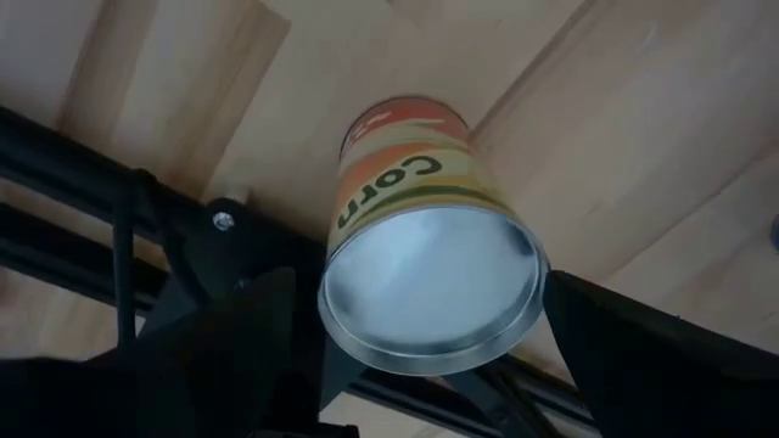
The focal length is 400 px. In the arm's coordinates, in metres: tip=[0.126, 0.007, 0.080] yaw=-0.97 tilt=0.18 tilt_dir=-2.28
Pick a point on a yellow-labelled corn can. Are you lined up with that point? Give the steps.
Yellow-labelled corn can: at (425, 263)
Where the gripper would land: (426, 282)
Offset right in the picture: about 0.000 m
Offset up in the picture: about 0.006 m
Picture right, in the arm's axes = (cos(yaw), sin(yaw)) = (cos(-0.97), sin(-0.97)) = (0.565, -0.825)
Picture up, in the arm's axes = (-sin(yaw), cos(yaw)) = (0.825, 0.565)
Move = offset right * picture right + offset up * picture up = 0.000 * (0.565, -0.825) + 0.006 * (0.825, 0.565) = (0.005, 0.003) m
Goal = tip + move = (0.126, 0.007) + (0.005, 0.003) = (0.131, 0.010) m
Distance to move = sqrt(0.005^2 + 0.003^2) = 0.006 m
Lined up (within 0.02 m)? 0.006 < 0.02, so yes
